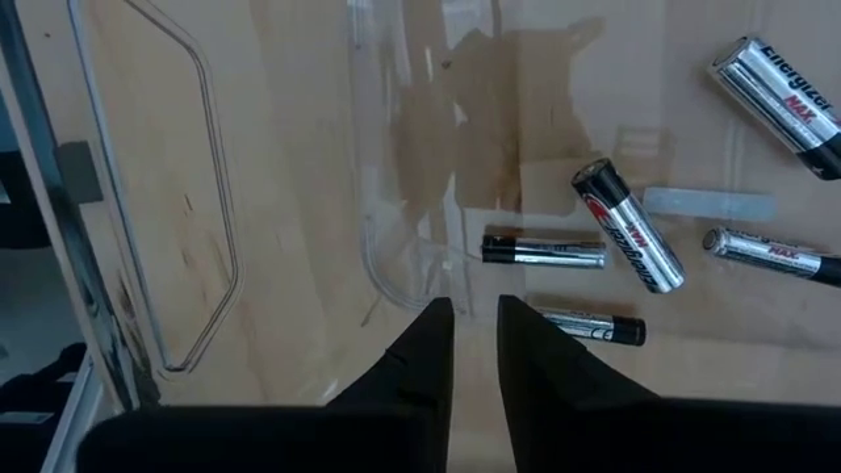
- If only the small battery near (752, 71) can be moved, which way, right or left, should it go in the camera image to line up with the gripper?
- Left
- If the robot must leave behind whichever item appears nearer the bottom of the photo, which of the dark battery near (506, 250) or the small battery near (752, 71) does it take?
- The small battery
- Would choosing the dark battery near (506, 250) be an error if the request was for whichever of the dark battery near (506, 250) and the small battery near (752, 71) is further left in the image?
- No
